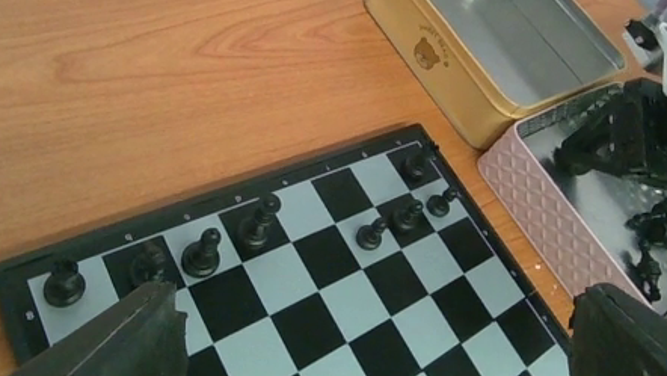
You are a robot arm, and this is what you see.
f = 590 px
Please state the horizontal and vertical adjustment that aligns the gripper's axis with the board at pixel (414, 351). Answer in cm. Right: 2.1 centimetres, down: 18.8 centimetres
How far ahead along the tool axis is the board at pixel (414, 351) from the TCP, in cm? ~16.8 centimetres
